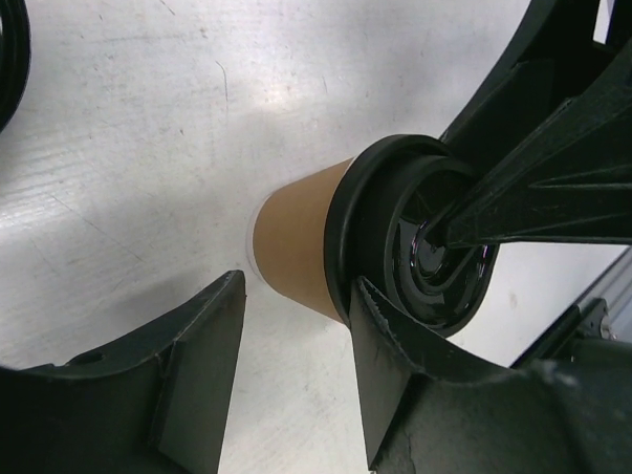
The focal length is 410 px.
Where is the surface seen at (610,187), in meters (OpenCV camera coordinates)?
(0.103, -0.017, 0.144)

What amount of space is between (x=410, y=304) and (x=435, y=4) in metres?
0.273

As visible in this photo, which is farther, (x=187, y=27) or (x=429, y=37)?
(x=429, y=37)

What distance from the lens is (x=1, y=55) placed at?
99 mm

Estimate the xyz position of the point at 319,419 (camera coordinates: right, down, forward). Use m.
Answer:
(0.002, 0.114, 0.256)

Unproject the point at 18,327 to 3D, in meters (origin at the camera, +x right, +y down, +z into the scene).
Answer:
(-0.121, 0.037, 0.164)

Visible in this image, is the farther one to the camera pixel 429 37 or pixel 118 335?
pixel 429 37

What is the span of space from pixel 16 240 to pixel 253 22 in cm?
16.0

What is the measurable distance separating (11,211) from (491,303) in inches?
13.93

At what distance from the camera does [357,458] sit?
27.6cm

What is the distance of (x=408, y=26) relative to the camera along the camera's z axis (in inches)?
11.78

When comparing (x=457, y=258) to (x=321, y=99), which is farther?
(x=321, y=99)

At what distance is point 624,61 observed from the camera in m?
0.125

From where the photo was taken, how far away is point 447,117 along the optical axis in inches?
12.89

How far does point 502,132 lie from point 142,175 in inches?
6.59

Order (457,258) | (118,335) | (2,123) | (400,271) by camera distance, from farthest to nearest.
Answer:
(118,335) → (457,258) → (400,271) → (2,123)

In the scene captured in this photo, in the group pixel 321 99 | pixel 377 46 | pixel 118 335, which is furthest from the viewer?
pixel 377 46

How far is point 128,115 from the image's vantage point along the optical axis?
188 millimetres

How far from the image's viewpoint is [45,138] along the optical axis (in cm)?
16.9

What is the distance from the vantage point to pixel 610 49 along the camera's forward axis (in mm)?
168

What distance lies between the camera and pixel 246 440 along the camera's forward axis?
22.6cm

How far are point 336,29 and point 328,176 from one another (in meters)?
0.134

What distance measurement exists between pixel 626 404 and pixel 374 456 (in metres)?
0.064
